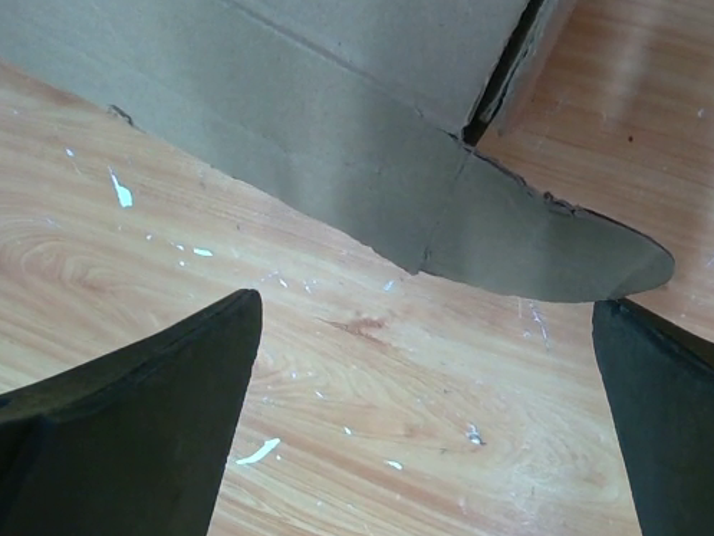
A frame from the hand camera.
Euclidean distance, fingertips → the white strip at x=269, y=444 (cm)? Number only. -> 16.1
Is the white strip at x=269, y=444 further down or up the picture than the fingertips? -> down
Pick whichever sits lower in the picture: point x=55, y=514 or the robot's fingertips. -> point x=55, y=514
